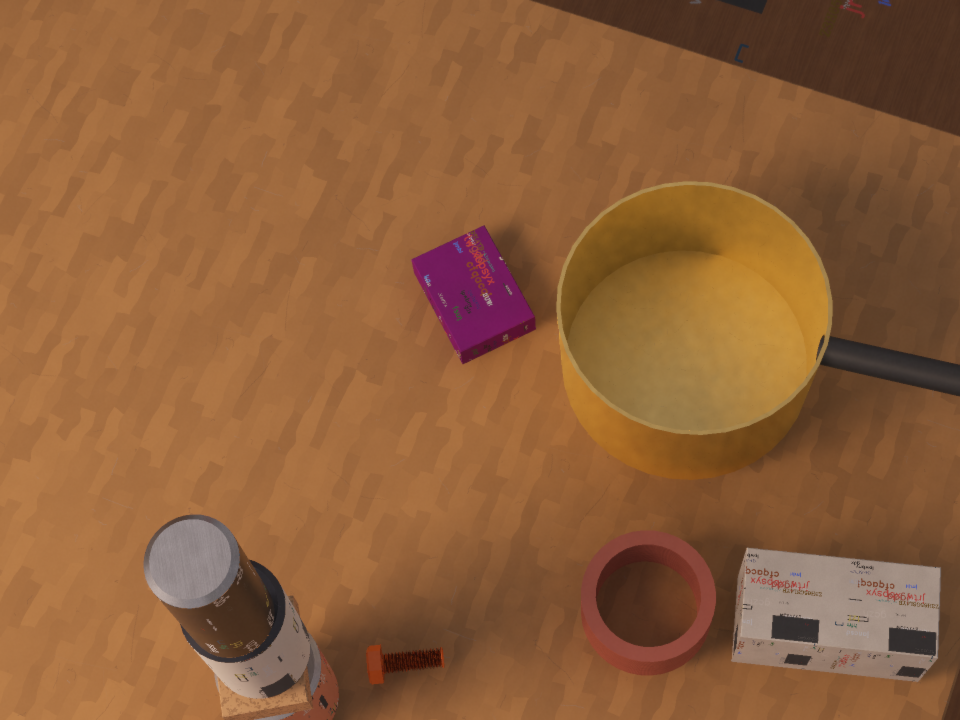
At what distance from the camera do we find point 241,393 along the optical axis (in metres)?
1.473

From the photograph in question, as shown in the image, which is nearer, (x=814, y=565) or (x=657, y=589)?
(x=814, y=565)

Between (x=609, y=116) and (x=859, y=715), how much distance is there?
1.722ft

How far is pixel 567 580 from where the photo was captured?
55.35 inches

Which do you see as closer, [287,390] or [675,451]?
[675,451]

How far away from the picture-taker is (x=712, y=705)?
136.7 cm

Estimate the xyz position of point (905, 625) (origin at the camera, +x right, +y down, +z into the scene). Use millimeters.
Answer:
(296, 184, 1297)

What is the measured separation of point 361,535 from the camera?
142.6 centimetres

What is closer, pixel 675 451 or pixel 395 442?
pixel 675 451

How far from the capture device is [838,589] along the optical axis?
1309 mm

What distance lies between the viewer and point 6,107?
5.177ft

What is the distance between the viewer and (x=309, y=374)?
58.13 inches

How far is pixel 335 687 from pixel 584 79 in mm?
548

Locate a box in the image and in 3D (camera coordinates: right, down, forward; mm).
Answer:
(473, 294), at (-5, -51, 1464)

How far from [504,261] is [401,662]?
32.6 cm

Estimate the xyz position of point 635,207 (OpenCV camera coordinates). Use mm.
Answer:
(117, -115, 1408)

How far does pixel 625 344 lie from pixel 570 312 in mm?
53

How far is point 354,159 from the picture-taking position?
1544mm
